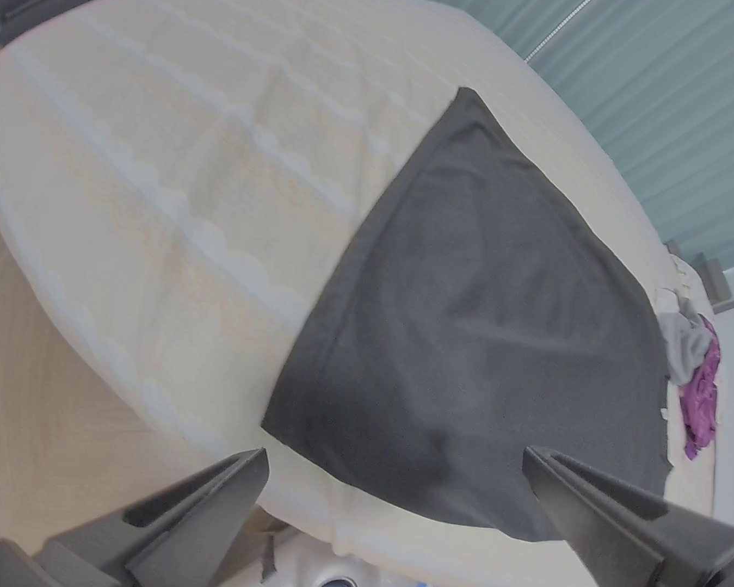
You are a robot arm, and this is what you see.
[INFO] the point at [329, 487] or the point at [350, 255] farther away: the point at [350, 255]
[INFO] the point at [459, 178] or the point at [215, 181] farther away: the point at [459, 178]
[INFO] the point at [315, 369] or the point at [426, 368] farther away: the point at [426, 368]
